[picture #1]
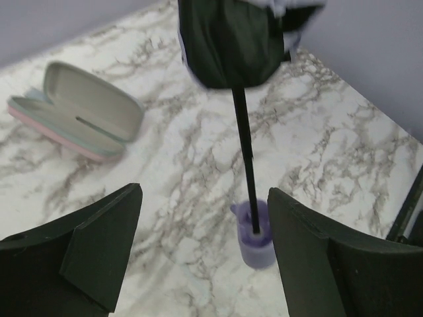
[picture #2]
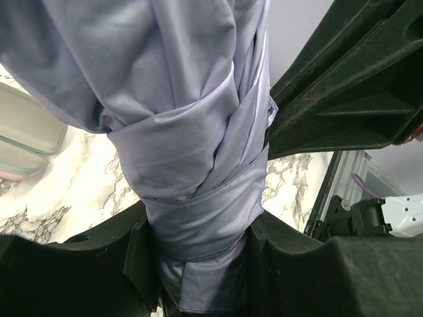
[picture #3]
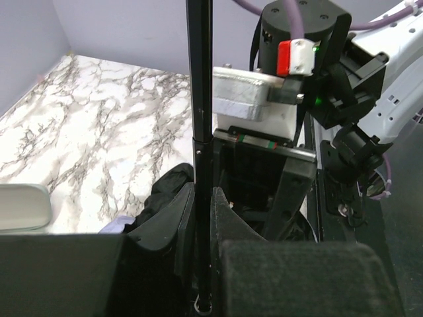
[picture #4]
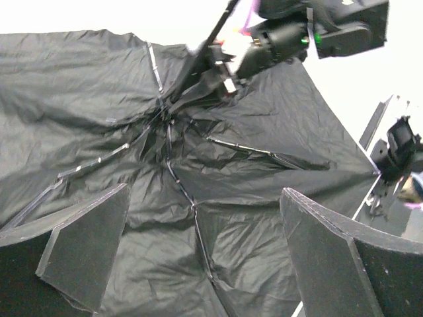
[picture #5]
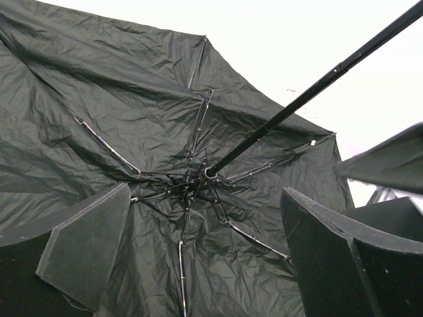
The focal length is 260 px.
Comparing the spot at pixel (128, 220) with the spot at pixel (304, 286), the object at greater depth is the spot at pixel (128, 220).
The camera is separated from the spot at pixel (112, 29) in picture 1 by 55 cm.
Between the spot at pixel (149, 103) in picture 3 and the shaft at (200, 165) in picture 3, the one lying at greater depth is the spot at pixel (149, 103) in picture 3.
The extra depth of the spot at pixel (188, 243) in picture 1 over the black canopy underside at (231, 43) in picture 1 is 30 cm.
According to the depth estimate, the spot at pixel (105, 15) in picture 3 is 70 cm from the camera.
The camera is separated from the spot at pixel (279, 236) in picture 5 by 52 cm.
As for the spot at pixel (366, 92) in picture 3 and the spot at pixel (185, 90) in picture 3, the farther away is the spot at pixel (185, 90) in picture 3.
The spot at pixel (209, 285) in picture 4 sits 41 cm from the camera.
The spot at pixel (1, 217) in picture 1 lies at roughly 36 cm from the camera.
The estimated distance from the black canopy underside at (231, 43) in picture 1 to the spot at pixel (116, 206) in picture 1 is 8 cm.
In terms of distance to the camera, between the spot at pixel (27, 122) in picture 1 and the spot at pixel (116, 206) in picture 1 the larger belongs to the spot at pixel (27, 122) in picture 1.
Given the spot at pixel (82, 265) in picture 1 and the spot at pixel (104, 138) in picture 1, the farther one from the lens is the spot at pixel (104, 138) in picture 1.
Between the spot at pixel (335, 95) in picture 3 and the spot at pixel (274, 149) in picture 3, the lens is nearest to the spot at pixel (274, 149) in picture 3.
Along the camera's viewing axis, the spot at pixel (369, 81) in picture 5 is 73 cm out.
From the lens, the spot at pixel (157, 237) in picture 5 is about 40 cm away.
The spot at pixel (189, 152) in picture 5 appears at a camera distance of 51 cm.
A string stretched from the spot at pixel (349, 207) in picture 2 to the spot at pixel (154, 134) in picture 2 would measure 67 cm.
